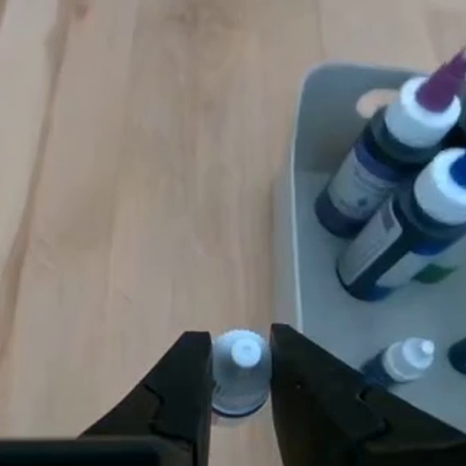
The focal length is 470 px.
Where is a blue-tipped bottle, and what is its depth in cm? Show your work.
Pixel: (420, 222)
Endpoints: (407, 187), (455, 240)
Span in the image = sqrt((455 - 407)**2 + (240 - 187)**2) = 72 px
True span ~ 3.1 cm
Depth = focal length * true span / span in the image = 470 * 3.1 / 72 = 20.2 cm
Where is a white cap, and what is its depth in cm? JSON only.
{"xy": [453, 203], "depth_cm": 18.0}
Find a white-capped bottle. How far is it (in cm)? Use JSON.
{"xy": [240, 346], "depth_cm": 10.0}
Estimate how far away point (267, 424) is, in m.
0.228
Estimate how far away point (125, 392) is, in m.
0.228
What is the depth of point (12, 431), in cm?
21.5
